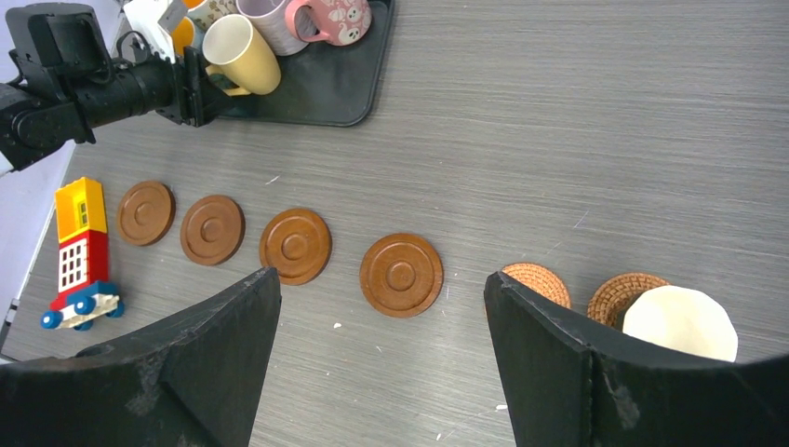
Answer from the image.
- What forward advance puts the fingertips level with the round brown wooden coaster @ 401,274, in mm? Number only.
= 209
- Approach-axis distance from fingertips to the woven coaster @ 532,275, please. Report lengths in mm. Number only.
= 185
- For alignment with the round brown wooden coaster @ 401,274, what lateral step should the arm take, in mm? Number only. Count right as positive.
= 19
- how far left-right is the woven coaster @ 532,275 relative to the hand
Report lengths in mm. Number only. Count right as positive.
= 176
